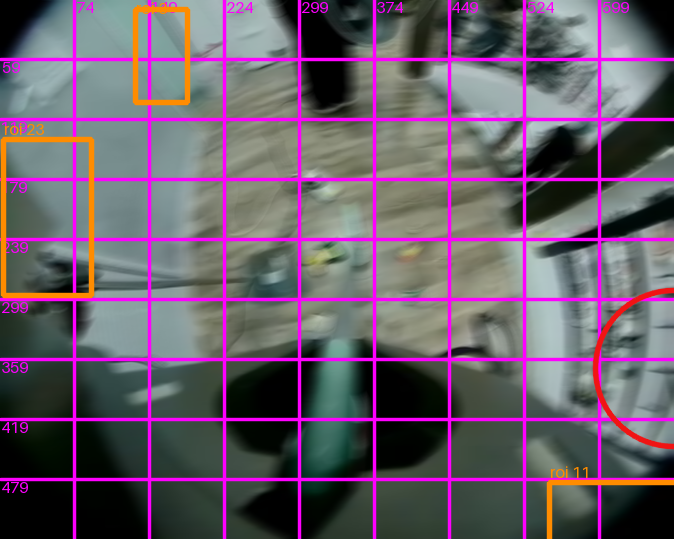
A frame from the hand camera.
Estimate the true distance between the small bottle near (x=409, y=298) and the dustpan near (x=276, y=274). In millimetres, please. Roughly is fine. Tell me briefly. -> Close to 611 mm.
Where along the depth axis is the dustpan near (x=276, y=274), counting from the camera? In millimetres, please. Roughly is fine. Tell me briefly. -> Maybe 812 mm.
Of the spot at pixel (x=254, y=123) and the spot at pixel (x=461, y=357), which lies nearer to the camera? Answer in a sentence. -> Pretty sure it's the spot at pixel (x=461, y=357).
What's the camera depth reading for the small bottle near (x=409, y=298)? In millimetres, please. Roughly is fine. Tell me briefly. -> Depth: 667 mm.
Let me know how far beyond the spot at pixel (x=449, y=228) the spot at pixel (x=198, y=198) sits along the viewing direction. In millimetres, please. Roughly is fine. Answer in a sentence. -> The spot at pixel (x=198, y=198) sits 218 mm further back.
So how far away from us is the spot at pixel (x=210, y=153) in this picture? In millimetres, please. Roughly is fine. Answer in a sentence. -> That's 1008 mm.
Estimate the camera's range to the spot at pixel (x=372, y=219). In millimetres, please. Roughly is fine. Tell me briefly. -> 790 mm, roughly.
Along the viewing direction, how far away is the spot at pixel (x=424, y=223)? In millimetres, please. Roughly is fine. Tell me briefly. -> Estimated at 756 mm.
